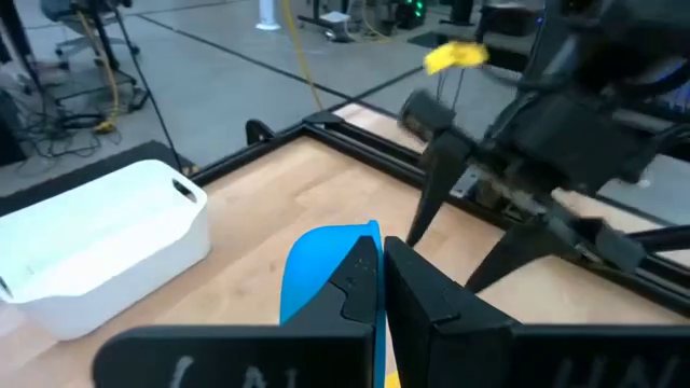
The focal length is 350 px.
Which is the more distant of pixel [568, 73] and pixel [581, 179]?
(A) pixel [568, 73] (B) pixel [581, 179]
A
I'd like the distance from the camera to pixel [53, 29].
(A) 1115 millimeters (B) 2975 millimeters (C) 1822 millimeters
B
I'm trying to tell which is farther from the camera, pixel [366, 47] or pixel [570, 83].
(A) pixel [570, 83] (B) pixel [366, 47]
B
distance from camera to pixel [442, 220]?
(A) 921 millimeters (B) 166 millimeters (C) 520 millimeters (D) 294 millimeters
C
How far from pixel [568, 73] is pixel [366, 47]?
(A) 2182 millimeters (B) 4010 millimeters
B
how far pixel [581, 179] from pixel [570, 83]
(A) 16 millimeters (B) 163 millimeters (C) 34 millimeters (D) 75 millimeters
D
